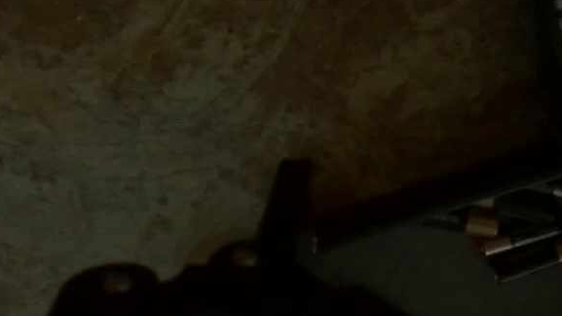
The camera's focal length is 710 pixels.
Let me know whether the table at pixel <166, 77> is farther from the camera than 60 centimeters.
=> No.
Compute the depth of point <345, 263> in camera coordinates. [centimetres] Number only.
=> 36.1
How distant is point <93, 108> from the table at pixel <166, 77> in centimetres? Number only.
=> 3.6
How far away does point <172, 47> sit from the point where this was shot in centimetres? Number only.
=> 32.3
